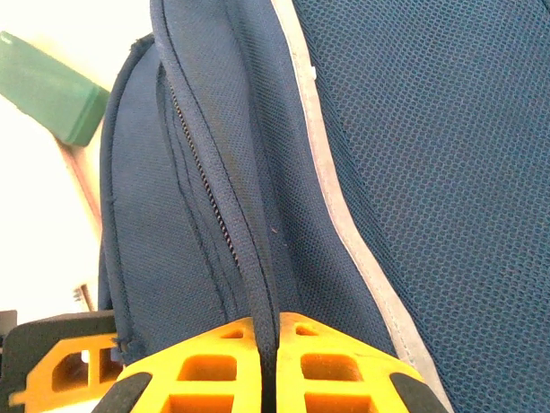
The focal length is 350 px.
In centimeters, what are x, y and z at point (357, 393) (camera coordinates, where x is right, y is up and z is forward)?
(1.4, -3.2, 5.9)

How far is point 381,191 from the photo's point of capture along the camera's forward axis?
12.4 centimetres

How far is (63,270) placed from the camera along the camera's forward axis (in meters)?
0.37

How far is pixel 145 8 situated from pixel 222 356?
0.42 metres

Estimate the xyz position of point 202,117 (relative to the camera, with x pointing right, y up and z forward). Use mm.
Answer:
(-18, 22, 84)

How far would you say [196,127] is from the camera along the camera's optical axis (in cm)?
8.2

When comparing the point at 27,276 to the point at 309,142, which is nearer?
the point at 309,142

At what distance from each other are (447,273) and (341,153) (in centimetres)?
5.5

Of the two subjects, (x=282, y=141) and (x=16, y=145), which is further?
(x=16, y=145)

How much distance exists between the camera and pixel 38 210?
396 mm

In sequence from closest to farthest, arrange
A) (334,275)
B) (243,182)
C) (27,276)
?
(243,182)
(334,275)
(27,276)

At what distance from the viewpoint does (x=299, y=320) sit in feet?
0.28

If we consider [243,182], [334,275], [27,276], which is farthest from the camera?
[27,276]

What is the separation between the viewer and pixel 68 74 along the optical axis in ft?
1.27

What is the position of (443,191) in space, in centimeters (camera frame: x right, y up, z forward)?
(6.1, 0.5, 12.6)

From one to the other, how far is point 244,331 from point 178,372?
20 millimetres

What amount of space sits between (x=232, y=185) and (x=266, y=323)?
0.103 ft

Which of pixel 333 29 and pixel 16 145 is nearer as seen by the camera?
pixel 333 29

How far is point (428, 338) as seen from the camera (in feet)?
0.38

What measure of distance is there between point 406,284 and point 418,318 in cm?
1.1

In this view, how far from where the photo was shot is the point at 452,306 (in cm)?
11.7

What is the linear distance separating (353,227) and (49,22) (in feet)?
1.68

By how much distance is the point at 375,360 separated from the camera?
0.07 m
